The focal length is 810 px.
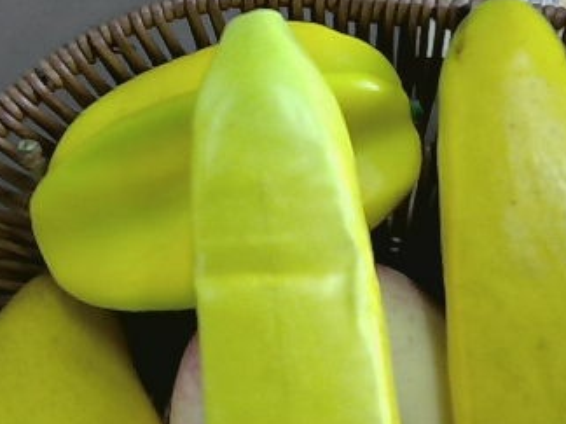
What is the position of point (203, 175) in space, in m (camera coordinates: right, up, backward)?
(-0.015, 0.007, -0.150)

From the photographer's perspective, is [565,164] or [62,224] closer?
[565,164]

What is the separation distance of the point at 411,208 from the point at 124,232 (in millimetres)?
79

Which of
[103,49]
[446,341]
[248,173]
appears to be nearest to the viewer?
[248,173]

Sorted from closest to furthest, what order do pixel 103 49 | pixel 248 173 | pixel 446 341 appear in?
pixel 248 173
pixel 446 341
pixel 103 49

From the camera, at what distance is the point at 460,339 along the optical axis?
15.8cm

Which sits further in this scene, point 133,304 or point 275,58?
point 133,304

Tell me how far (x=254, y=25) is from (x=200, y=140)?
0.03 metres

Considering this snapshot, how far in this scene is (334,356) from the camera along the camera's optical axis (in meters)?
0.14

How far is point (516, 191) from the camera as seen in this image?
15.8cm

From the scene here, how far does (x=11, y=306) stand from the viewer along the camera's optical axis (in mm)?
222

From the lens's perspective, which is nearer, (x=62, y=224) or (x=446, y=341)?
(x=446, y=341)

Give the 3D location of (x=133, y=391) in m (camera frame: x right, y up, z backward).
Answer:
(-0.037, -0.045, -0.205)

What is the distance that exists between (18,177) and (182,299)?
0.07m

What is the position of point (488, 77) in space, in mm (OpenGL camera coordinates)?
(43, 28, -170)

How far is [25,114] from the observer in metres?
0.22

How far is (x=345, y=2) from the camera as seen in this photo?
0.695 ft

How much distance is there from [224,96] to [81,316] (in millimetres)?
90

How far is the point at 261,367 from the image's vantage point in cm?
14.1

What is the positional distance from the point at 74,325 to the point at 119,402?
0.03m

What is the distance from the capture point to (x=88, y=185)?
0.19m

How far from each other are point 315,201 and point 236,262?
0.02 m

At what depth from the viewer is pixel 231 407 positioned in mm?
141
